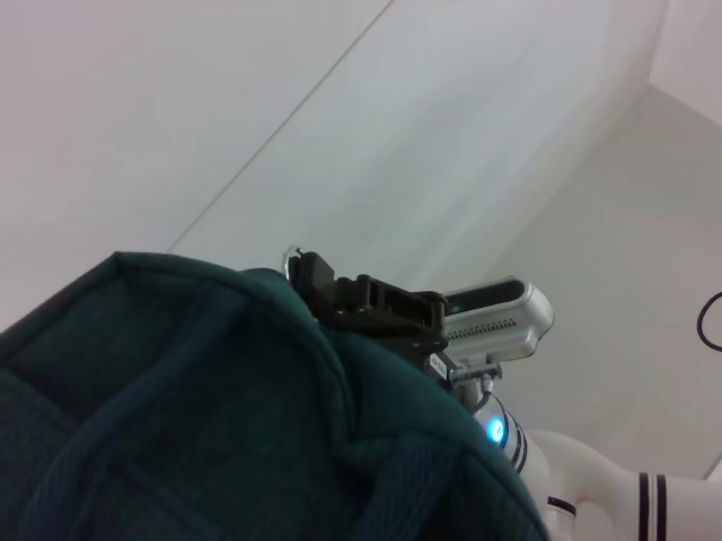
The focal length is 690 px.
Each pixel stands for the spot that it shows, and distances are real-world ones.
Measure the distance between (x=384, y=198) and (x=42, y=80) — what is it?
21.50 inches

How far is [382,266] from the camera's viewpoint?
1.09 m

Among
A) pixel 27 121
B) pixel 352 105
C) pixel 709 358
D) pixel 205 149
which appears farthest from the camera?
pixel 709 358

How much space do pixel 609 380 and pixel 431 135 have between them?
0.89 meters

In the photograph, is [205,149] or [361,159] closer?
[205,149]

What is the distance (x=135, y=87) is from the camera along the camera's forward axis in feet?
1.67

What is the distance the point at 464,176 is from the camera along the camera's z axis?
110.8cm

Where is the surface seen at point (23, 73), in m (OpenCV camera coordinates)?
(-0.209, -0.127, 0.439)

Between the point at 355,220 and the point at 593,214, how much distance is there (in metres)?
0.89

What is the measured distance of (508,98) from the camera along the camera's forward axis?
104.1 centimetres

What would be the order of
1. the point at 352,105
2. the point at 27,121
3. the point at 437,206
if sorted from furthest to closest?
1. the point at 437,206
2. the point at 352,105
3. the point at 27,121

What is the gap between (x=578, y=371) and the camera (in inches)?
61.23

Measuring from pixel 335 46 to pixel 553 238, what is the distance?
1.08 metres

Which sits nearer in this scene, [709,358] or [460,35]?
[460,35]

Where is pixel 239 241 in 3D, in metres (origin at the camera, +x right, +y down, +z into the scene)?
(-0.123, -0.034, 0.740)

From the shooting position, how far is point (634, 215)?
1598mm

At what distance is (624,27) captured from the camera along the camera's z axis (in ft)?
4.03

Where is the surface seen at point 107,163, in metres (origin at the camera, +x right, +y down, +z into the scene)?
(-0.190, -0.085, 0.536)

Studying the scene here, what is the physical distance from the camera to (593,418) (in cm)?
153.6

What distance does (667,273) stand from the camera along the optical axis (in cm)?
156.8

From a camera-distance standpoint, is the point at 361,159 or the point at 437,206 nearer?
the point at 361,159

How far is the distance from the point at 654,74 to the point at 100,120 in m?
1.46

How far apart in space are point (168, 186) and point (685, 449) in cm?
134.8
